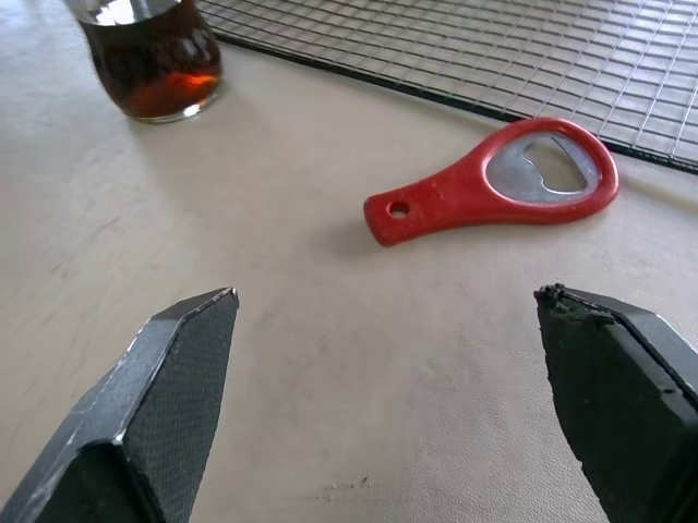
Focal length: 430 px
Query: Report the depth value at the spot at [489, 284].
Result: approx. 144 millimeters
Query: Give the depth of the spot at [169, 333] relative to the camera.
Result: approx. 72 millimeters
Query: How far off is the spot at [609, 479] from the spot at [281, 63]?
Result: approx. 235 millimeters
Query: Estimate depth: the spot at [345, 463].
Result: approx. 115 millimeters
